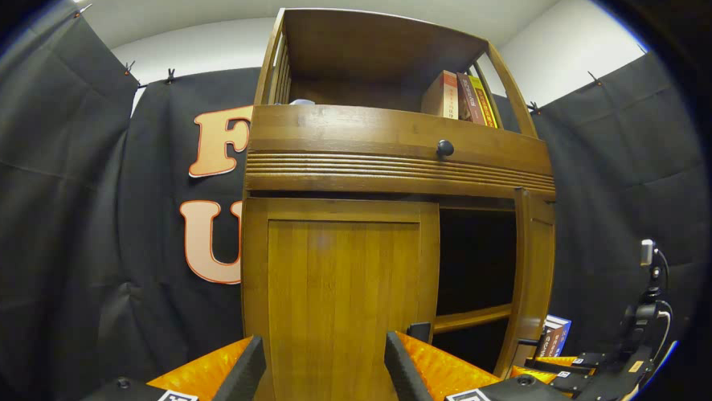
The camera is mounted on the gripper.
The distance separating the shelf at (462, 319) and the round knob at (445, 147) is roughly 32.4 centimeters.
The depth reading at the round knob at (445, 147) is 35.4 centimeters.
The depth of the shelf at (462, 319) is 37.8 centimeters.
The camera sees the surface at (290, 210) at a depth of 32.4 centimeters.
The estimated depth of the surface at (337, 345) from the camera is 30.6 centimeters.
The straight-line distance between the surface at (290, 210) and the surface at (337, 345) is 22.7 centimeters.
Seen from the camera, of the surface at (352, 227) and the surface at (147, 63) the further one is the surface at (147, 63).
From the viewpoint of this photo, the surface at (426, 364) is 9.9 centimeters away.
